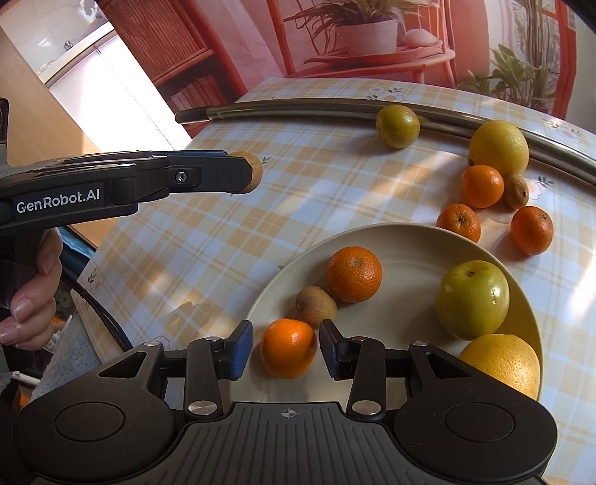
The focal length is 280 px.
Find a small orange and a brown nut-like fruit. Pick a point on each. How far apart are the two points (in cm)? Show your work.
Small orange: at (288, 342), depth ≈ 13.7 cm
Brown nut-like fruit: at (315, 305), depth ≈ 17.0 cm
Gap in the image plane ≈ 2.2 cm
Depth gap = 17.0 − 13.7 = 3.3 cm
Straight-line distance = √(gap in the image plane² + depth gap²) = √(2.2² + 3.3²) = 4.0 cm
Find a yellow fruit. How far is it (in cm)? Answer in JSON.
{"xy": [506, 357], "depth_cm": 9.3}
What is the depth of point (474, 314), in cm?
12.2
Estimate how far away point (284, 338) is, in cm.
13.8
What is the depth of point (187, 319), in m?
0.241
